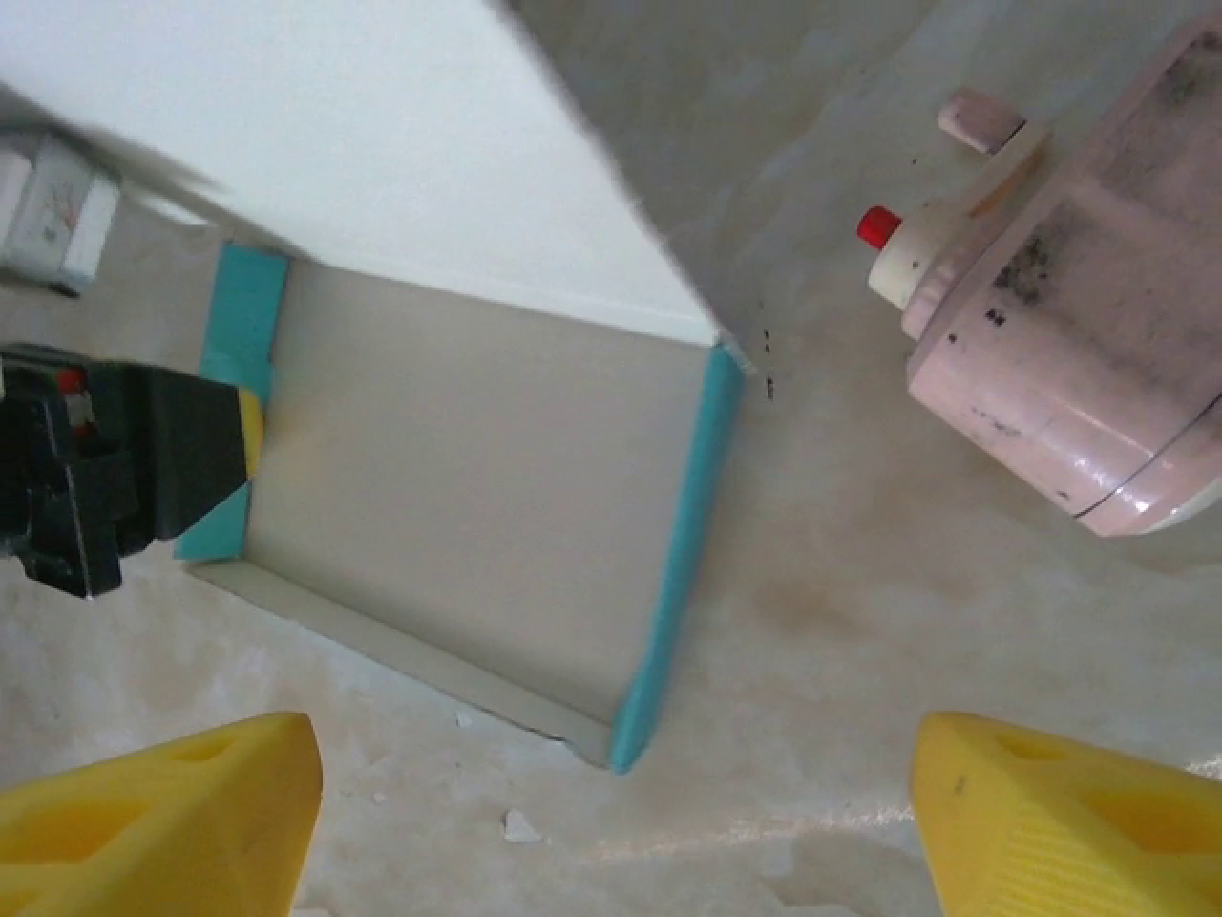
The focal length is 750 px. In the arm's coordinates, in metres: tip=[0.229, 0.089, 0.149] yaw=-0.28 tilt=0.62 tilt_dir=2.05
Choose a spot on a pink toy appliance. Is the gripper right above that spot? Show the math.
Pink toy appliance: at (1079, 354)
Where the gripper would land: (823, 581)
Error right in the picture ~ 0.059 m
Error up in the picture ~ 0.056 m
Picture right, in the arm's axes = (cos(yaw), sin(yaw)) = (cos(-0.28), sin(-0.28)) = (0.961, -0.276)
Picture up, in the arm's axes = (-sin(yaw), cos(yaw)) = (0.276, 0.961)
Move = error right * picture right + error up * picture up = 0.059 * (0.961, -0.276) + 0.056 * (0.276, 0.961) = (0.072, 0.038) m
Goal = tip + move = (0.229, 0.089) + (0.072, 0.038) = (0.301, 0.127) m
Length of the move = sqrt(0.072**2 + 0.038**2) = 0.081 m
Lined up (within 0.02 m)? 0.081 >= 0.02, so no
